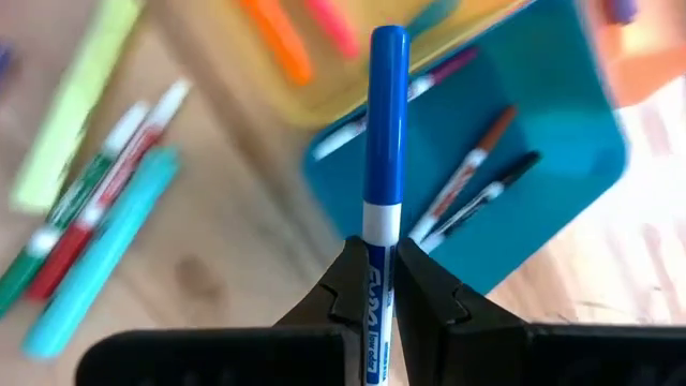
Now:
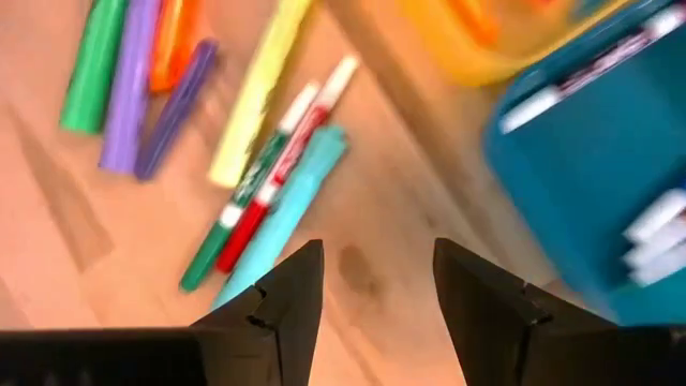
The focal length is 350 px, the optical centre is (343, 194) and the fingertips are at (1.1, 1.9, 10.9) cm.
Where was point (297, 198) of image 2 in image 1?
[128, 219]
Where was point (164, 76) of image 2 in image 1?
out of view
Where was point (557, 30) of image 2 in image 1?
[356, 80]
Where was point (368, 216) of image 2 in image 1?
[205, 230]
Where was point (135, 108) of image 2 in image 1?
out of view
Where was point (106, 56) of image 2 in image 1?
out of view
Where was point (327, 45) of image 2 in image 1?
[156, 65]
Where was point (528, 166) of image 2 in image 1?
[335, 185]
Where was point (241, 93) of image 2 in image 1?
[54, 112]
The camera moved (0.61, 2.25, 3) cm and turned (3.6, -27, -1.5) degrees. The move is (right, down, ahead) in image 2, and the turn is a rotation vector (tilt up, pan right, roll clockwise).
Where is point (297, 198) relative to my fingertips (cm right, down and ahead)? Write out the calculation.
Match in image 1: (128, 219)
Lens distortion: small
Corrected for the turn = (128, 219) rotated by (-3.6, 27, 1.5) degrees = (314, 233)
Shift in y = 233 - 198 = 35 px
Pixels from centre = 233 - 194 = 39 px
Depth = (focal length × move down - pixels from centre × move ahead) / shift = (350 × 2.25 - 39 × 3) / 35 = (787.5 - 117) / 35 = 670.5 / 35 = 19.2 cm
Right of the camera = (x - centre x) × depth / focal length = (297 - 343) × 19.2 / 350 = -2.5 cm
Down from the camera = (y - centre y) × depth / focal length = (198 - 194) × 19.2 / 350 = 0.2 cm
Offset = (right, down, depth) - fingertips = (-2.5, 0.2, 19.2) - (1.1, 1.9, 10.9) = (-3.6, -1.7, 8.3) cm
Is that point where the fingertips would close? no
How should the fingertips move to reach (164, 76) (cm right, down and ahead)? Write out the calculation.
Match in image 1: out of view, so can't triangulate
Depth by eye ≈ 18.9 cm
Right of the camera = (x - centre x) × depth / focal length = (164 - 343) × 18.9 / 350 = -9.7 cm
Down from the camera = (y - centre y) × depth / focal length = (76 - 194) × 18.9 / 350 = -6.4 cm
Offset = (right, down, depth) - fingertips = (-9.7, -6.4, 18.9) - (1.1, 1.9, 10.9) = (-10.8, -8.3, 8.0) cm
Is that point where the fingertips would close? no
